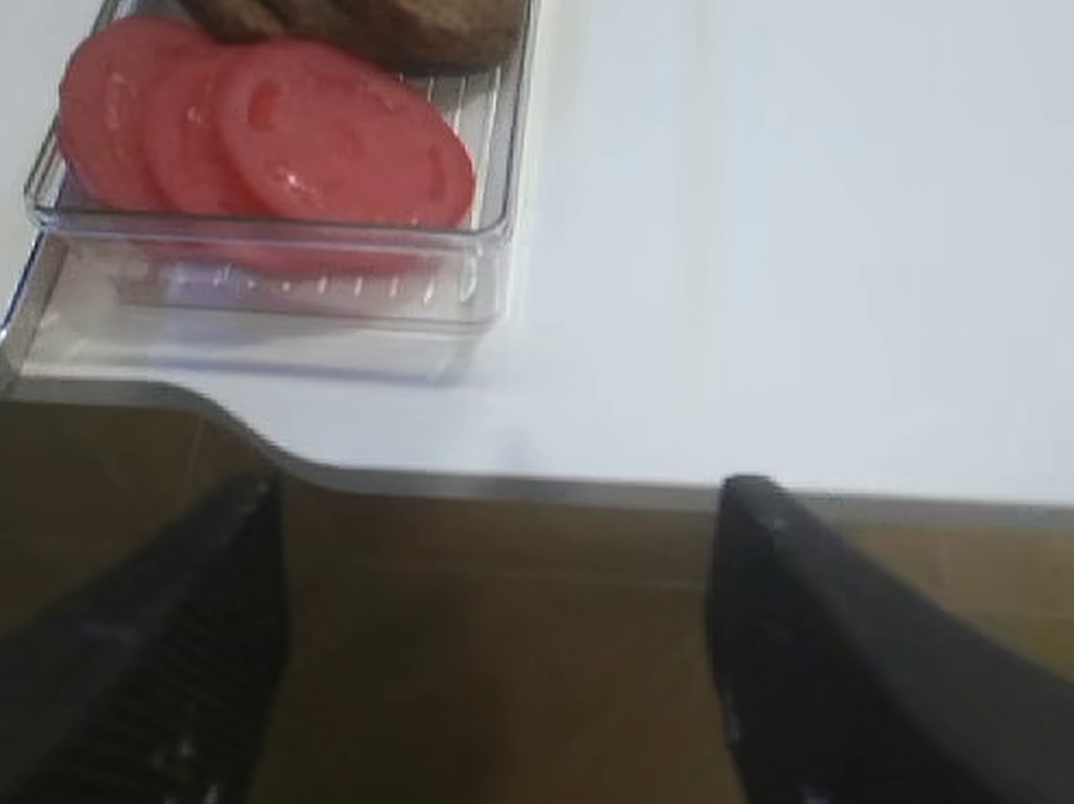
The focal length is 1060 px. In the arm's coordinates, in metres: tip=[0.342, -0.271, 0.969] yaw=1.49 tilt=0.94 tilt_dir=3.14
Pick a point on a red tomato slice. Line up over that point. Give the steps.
Red tomato slice: pixel (116, 64)
Going straight down, the gripper lands at: (562, 778)
Error right in the image ≈ -0.119 m
Error up in the image ≈ 0.185 m
Image right, in the arm's axes = (cos(yaw), sin(yaw)) = (cos(1.49), sin(1.49)) = (0.081, 0.997)
Image up, in the arm's axes = (-sin(yaw), cos(yaw)) = (-0.997, 0.081)
Move = error right · image right + error up · image up = -0.119 · (0.081, 0.997) + 0.185 · (-0.997, 0.081) = (-0.194, -0.104) m
New position = tip + move = (0.342, -0.271) + (-0.194, -0.104) = (0.148, -0.375) m
Distance to move = √((-0.194)² + (-0.104)²) = 0.220 m
Lined up before the move (within 0.02 m)? 0.220 ≥ 0.02, so no
